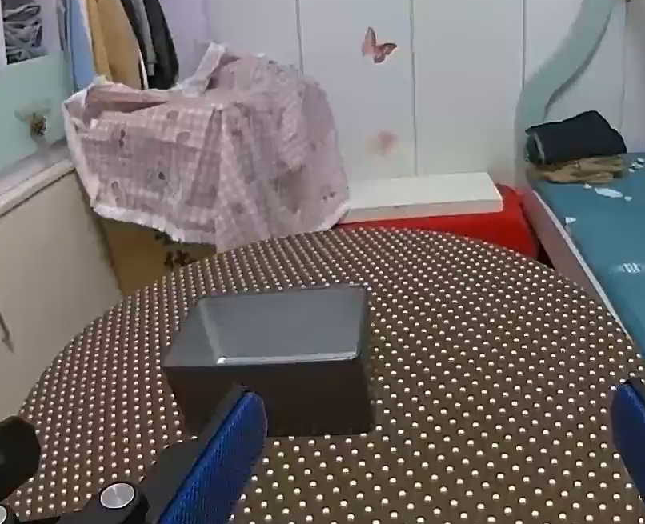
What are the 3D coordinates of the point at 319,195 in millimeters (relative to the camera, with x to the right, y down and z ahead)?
(-12, -209, 1566)

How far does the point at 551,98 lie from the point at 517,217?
0.491 meters

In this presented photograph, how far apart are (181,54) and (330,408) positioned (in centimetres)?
163.9

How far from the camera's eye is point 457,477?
0.928ft

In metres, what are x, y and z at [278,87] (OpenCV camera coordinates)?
(-0.144, -0.501, 1.379)

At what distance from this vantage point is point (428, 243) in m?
0.582

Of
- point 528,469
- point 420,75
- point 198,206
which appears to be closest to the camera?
point 528,469

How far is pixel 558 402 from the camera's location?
12.53 inches

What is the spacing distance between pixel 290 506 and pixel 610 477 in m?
0.203

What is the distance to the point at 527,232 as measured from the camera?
149.2 centimetres

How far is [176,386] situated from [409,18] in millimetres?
1584

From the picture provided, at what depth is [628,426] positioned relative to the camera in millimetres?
90

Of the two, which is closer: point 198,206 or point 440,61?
point 198,206

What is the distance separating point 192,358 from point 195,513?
0.846 feet

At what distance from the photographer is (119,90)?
1.206 m

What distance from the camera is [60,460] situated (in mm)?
347

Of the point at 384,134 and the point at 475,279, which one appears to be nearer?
the point at 475,279

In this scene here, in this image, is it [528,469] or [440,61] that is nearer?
[528,469]

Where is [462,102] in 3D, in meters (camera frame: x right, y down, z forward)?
(0.484, -0.577, 1.665)

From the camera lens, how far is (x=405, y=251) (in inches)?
22.50

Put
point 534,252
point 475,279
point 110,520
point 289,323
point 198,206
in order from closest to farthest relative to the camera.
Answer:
point 110,520
point 289,323
point 475,279
point 198,206
point 534,252

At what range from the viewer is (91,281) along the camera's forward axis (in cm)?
121.7

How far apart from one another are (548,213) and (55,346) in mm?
1381
